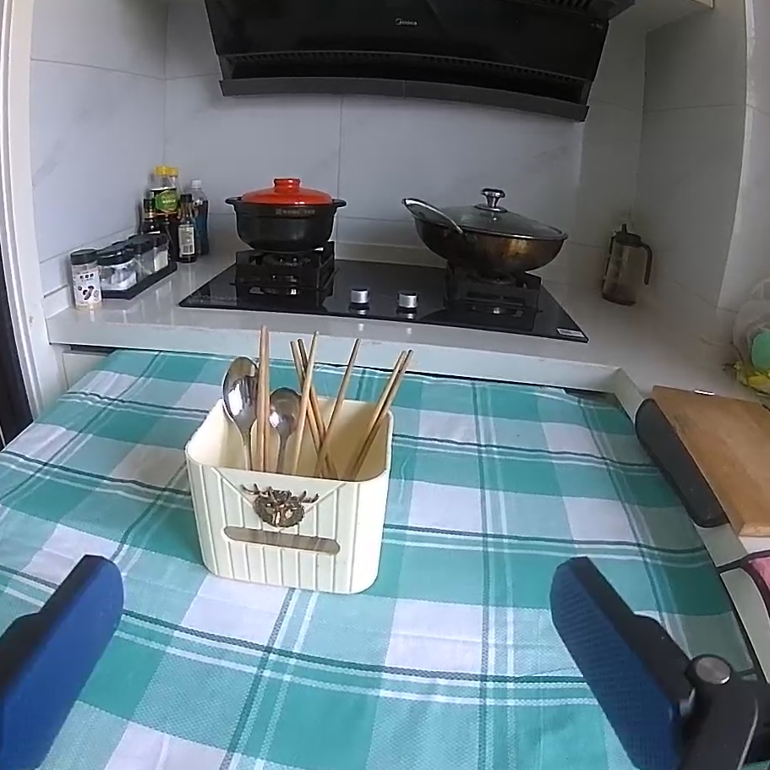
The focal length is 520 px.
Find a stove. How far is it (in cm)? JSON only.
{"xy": [313, 283], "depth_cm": 101.9}
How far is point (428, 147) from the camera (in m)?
1.168
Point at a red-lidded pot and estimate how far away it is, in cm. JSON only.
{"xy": [290, 215], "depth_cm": 96.9}
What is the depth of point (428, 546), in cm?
49.1
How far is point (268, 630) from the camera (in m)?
0.397
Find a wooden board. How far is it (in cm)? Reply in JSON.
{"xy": [768, 485], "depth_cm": 43.2}
